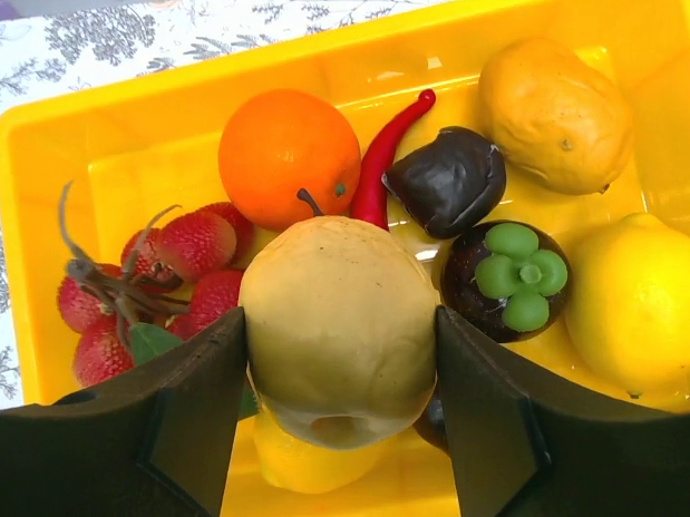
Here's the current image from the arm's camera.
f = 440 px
What depth does the camera see the point at (649, 220) at in cm? Just the number.
21.8
What depth does the camera see the lemon seen at (637, 296) at in cm? Just the number.
20.0
What depth does the camera see the tan pear-like fruit seen at (338, 324) at in cm? Just the number.
12.1
